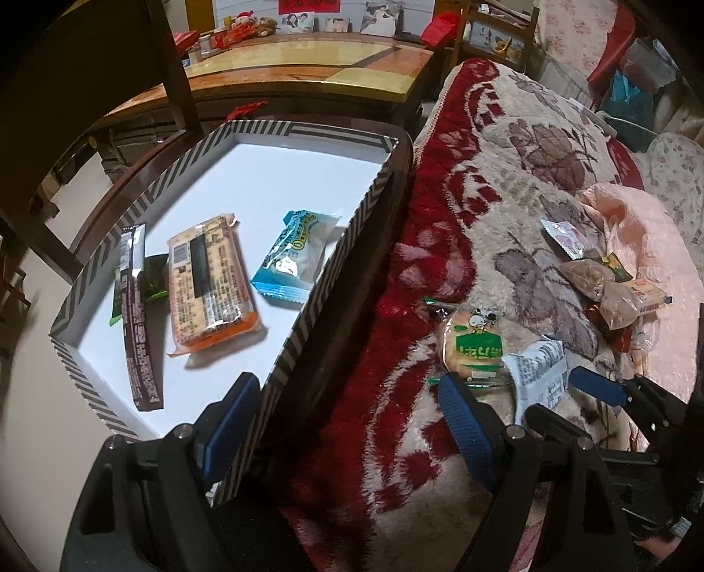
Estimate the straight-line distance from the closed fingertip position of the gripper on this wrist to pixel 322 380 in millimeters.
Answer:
41

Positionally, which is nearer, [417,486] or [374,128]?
[417,486]

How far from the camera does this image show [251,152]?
0.277 m

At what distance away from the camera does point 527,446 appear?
0.197 ft

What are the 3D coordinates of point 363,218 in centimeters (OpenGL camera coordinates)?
(1.2, 6.5, -20.0)

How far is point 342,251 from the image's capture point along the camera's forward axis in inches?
6.88

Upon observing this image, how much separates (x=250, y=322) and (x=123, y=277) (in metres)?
0.111

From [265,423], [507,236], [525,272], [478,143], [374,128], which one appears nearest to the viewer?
[265,423]

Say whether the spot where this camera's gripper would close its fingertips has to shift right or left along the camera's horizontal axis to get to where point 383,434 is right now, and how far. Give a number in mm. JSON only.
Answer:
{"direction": "right", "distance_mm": 24}

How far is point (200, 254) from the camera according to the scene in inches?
7.01

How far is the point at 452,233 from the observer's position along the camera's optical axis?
0.784ft

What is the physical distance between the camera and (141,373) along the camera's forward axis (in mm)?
141

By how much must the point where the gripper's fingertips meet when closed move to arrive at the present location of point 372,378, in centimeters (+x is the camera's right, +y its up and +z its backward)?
(1.7, -1.8, -5.4)

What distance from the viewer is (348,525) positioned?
0.434 feet

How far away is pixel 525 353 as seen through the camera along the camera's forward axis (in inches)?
6.19

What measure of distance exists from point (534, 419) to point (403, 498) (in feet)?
0.318

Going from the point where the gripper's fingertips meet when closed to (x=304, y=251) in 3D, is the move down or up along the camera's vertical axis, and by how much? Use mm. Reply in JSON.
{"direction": "up", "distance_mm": 69}

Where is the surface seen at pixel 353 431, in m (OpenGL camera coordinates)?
(0.004, -0.085, -0.166)

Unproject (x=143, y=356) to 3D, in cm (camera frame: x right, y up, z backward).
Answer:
(-14.0, -3.6, -14.3)

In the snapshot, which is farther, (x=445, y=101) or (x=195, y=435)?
(x=445, y=101)

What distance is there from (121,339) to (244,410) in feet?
0.545

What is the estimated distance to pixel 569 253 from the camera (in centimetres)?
21.4

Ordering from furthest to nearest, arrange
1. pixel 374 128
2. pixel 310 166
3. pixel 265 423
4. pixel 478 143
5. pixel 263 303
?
pixel 478 143
pixel 374 128
pixel 310 166
pixel 263 303
pixel 265 423

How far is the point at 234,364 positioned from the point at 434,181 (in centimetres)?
28.2

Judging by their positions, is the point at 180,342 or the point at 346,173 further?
the point at 346,173

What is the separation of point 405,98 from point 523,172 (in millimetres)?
253

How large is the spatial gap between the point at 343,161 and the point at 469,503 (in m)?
0.329
